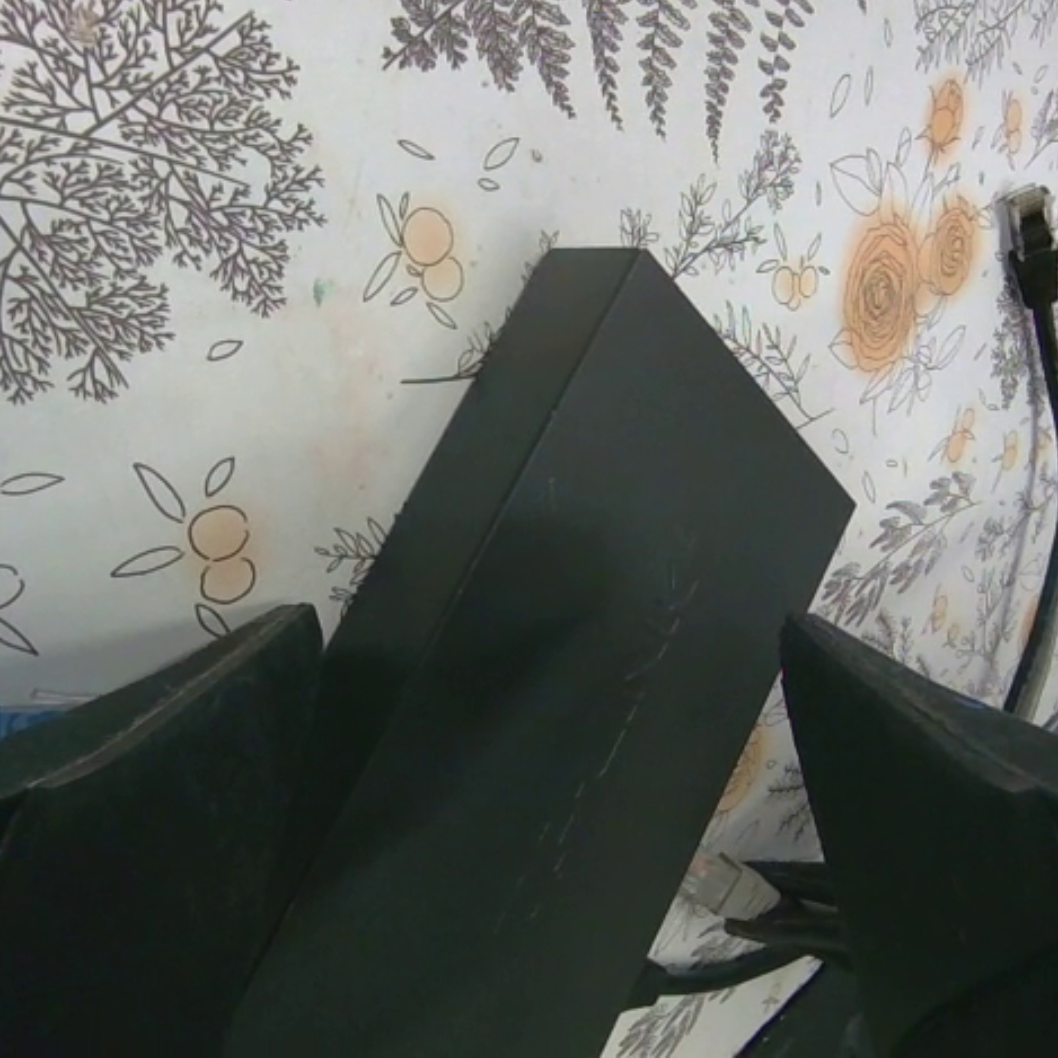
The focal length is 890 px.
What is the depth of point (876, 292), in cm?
24.9
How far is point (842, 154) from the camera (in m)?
0.225
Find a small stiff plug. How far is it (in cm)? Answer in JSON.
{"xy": [1034, 258], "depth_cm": 29.1}
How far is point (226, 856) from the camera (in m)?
0.113
